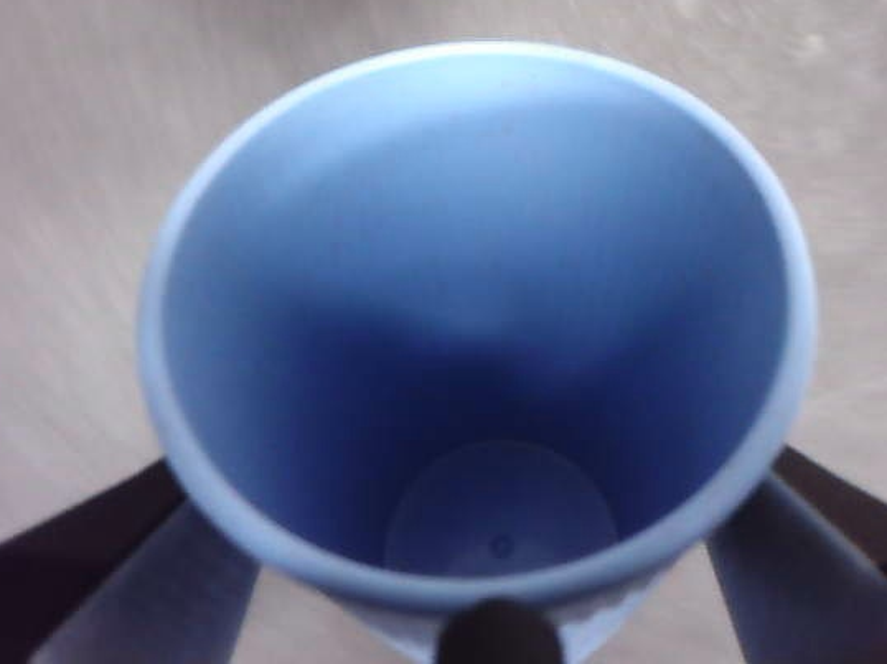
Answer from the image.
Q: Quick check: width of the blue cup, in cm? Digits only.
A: 7.1
